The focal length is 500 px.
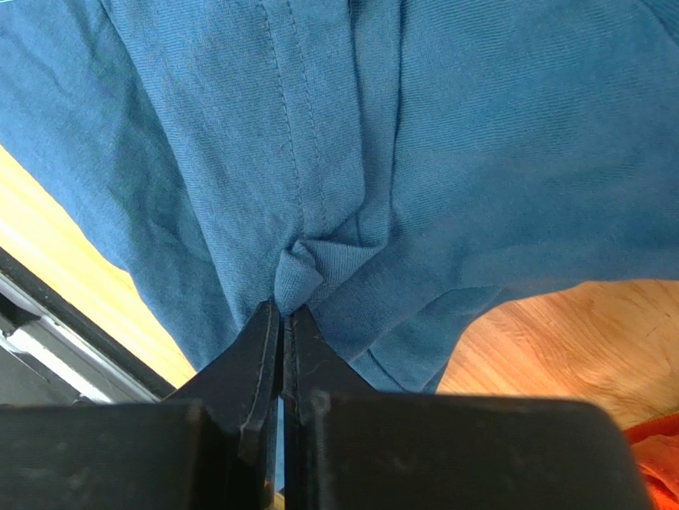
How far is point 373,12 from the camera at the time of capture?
0.141 meters

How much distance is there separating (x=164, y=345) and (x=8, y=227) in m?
0.090

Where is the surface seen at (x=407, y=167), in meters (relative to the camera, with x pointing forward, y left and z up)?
(0.157, -0.020, 0.027)

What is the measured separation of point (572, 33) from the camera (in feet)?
0.468

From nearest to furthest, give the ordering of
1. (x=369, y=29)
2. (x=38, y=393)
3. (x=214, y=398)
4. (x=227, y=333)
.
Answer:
(x=214, y=398) < (x=369, y=29) < (x=227, y=333) < (x=38, y=393)

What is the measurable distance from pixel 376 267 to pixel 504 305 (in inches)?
2.28

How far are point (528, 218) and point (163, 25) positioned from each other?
0.125 meters

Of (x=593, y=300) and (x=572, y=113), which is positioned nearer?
(x=572, y=113)

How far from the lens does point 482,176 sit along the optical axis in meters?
0.156

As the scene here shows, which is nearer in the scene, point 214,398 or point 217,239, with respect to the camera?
point 214,398

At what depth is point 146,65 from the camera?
0.141 m

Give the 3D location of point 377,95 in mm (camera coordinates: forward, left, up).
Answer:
(149, -11, 47)

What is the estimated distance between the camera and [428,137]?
0.506 ft

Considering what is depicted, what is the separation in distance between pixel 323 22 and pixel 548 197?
0.279 feet

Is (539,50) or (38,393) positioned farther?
(38,393)

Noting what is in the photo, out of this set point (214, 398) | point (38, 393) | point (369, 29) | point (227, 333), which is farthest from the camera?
point (38, 393)

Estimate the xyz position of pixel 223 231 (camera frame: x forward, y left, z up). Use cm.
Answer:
(14.9, 3.6, 0.7)

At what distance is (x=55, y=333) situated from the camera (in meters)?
0.249

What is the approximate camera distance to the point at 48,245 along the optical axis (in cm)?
21.1

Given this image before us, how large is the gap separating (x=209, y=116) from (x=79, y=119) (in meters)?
0.047

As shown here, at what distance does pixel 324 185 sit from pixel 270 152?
19mm

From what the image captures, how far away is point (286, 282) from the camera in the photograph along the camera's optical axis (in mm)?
141

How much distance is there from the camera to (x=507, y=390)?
0.210 meters
